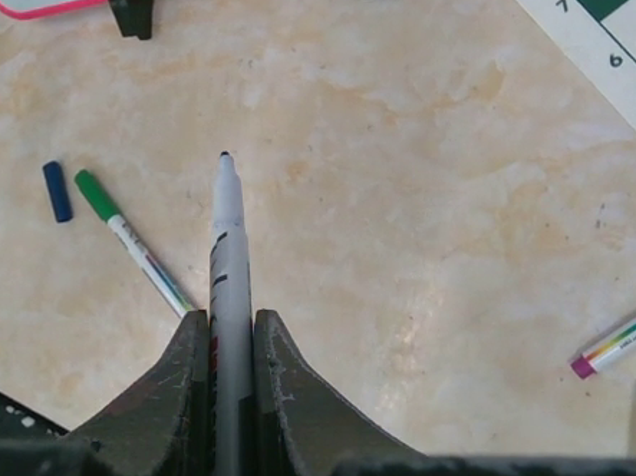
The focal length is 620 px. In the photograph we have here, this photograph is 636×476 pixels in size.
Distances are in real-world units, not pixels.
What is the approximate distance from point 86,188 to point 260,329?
316 millimetres

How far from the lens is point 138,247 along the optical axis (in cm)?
38.4

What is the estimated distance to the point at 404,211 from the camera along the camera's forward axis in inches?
13.39

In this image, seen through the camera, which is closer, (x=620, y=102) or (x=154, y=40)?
(x=620, y=102)

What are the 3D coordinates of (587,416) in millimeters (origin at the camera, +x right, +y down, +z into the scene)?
(126, 84, 306)

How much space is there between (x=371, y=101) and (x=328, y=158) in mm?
39

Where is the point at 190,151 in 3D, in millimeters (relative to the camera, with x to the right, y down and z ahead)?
(-81, -55, 386)

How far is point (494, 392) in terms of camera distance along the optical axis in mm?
320

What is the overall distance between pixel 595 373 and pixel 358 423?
0.257m

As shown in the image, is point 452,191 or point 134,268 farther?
point 134,268

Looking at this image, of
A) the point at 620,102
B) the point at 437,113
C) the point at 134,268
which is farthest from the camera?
the point at 134,268

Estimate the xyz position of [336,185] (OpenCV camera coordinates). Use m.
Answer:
(0.010, -0.029, 0.353)

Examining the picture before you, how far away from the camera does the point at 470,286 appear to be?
1.072ft

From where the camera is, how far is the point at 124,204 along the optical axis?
400 millimetres

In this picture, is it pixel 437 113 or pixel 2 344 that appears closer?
pixel 437 113

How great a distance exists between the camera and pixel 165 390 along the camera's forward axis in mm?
88

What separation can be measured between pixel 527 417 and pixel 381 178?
142mm

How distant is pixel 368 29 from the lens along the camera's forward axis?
352 millimetres

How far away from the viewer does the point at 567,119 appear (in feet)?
1.036

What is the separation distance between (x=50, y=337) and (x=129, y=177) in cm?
12.6

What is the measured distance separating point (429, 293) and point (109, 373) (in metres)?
0.213

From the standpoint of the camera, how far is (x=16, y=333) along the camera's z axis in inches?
16.72

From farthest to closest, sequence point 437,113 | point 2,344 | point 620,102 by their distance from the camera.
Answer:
point 2,344 → point 437,113 → point 620,102
